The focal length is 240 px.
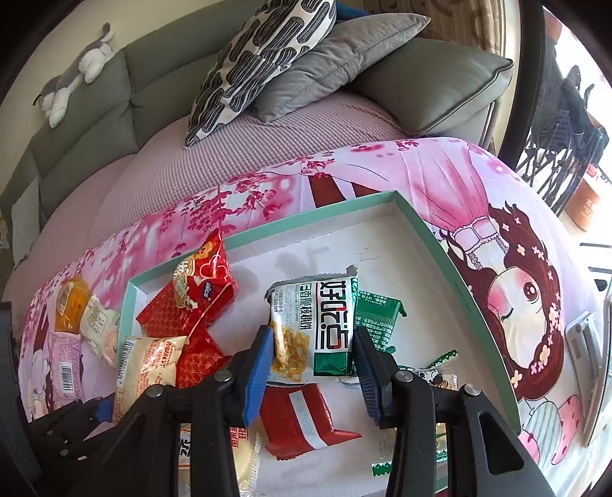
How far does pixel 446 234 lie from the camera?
7.73 inches

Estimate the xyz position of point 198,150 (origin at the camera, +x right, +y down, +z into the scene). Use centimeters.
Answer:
(-20.3, -21.6, 35.1)

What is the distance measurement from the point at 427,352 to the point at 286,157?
0.299 m

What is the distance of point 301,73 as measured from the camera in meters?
0.308

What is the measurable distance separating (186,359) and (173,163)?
0.366 meters

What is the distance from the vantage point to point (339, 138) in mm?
324

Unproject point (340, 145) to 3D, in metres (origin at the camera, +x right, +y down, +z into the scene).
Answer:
(0.046, -0.188, 0.320)

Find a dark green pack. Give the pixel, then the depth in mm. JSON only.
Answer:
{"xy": [377, 317], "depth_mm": 140}

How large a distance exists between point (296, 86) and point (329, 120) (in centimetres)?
9.1

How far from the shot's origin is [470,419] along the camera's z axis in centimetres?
5.0

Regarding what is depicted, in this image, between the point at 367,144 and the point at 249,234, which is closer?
the point at 249,234

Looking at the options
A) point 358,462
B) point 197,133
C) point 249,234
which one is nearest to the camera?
point 358,462

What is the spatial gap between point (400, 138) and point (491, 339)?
34.5 centimetres

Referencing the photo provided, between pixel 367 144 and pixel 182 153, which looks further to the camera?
pixel 182 153

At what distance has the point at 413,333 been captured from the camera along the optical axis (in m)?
0.155

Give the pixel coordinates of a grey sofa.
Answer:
[96,103]

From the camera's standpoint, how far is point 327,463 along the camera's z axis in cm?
11.6

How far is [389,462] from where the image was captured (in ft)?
0.327

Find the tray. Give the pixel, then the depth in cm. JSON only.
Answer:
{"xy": [421, 233], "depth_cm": 18.1}

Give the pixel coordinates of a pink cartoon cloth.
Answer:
[516,275]

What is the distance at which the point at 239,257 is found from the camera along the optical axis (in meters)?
0.211
